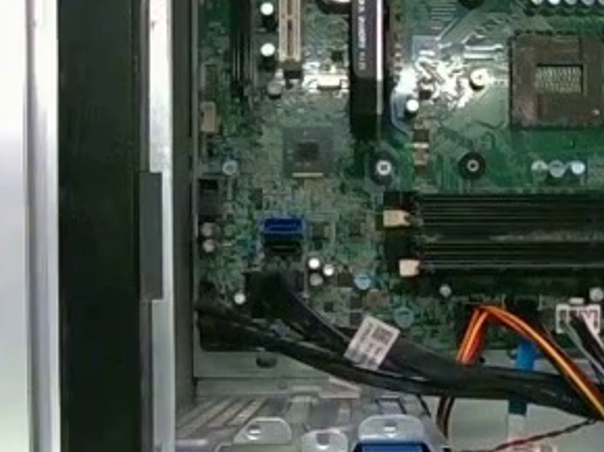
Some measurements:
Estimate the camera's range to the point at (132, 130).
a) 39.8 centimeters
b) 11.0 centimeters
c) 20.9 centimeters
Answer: c
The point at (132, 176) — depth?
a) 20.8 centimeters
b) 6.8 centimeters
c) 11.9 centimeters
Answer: a
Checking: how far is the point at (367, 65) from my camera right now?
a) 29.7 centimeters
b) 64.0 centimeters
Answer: a
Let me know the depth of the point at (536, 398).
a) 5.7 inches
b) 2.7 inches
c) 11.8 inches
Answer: c
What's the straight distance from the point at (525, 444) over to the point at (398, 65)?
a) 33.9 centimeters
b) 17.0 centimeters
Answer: b
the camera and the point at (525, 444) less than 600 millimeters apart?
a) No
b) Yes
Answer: b
